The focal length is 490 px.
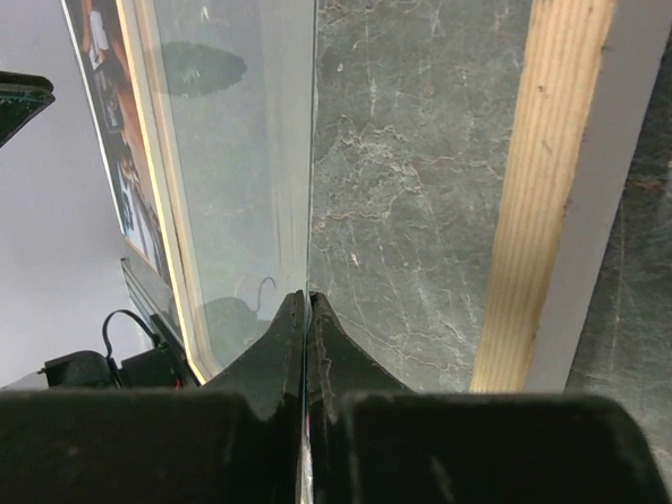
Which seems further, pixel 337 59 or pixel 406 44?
pixel 337 59

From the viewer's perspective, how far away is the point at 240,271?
327 mm

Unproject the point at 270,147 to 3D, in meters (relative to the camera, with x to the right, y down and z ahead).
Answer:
(-0.032, -0.051, 0.238)

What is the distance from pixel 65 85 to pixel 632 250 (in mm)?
824

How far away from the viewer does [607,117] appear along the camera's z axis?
93mm

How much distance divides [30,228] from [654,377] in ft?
2.81

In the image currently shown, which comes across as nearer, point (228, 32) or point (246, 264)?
point (228, 32)

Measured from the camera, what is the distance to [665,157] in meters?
0.10

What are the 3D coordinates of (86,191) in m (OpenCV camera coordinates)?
(-0.415, -0.100, 0.790)

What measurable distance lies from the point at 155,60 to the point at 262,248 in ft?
0.57

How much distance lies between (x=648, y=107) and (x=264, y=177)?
18.4 centimetres

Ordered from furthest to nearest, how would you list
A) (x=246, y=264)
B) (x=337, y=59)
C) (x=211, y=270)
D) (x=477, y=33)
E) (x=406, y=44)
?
(x=211, y=270) → (x=246, y=264) → (x=337, y=59) → (x=406, y=44) → (x=477, y=33)

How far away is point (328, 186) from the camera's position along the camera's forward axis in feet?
0.67

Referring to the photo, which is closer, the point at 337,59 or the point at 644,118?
the point at 644,118

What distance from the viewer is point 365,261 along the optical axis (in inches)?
7.78

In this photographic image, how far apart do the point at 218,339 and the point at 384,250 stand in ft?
0.92

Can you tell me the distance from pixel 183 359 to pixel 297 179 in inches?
16.41

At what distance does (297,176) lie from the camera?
22.3 centimetres

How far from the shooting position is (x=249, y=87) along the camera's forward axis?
0.24 metres

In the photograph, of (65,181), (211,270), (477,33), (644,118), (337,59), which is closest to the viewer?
(644,118)

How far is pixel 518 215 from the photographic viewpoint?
0.11 metres

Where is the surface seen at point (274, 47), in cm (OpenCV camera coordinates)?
(-2.6, -8.8, 20.7)

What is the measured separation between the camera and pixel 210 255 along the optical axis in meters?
0.38
